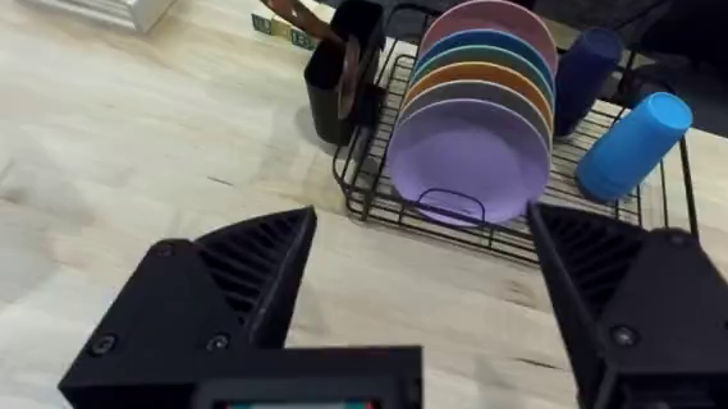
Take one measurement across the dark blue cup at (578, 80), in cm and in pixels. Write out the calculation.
Physical size ≈ 5.6 cm
Opposite edges: (559, 68), (598, 92)
Apparent size = √((598 − 559)² + (92 − 68)²) = 46 px
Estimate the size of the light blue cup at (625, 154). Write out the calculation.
Physical size ≈ 15.9 cm
Opposite edges: (586, 194), (680, 100)
Apparent size = √((680 − 586)² + (194 − 100)²) = 133 px
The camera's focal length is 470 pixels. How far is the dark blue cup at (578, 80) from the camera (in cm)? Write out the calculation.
Depth = focal length × physical size / apparent size = 470 × 5.6 / 46 = 57.2 cm
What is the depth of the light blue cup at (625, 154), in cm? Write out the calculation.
Depth = focal length × physical size / apparent size = 470 × 15.9 / 133 = 56.2 cm
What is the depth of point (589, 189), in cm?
60.8
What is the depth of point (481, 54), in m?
0.496
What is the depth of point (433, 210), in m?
0.538
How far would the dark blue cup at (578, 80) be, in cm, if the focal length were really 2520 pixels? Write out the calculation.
Depth = focal length × physical size / apparent size = 2520 × 5.6 / 46 = 306.8 cm
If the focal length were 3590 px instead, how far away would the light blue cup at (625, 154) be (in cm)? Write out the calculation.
Depth = focal length × physical size / apparent size = 3590 × 15.9 / 133 = 429.2 cm
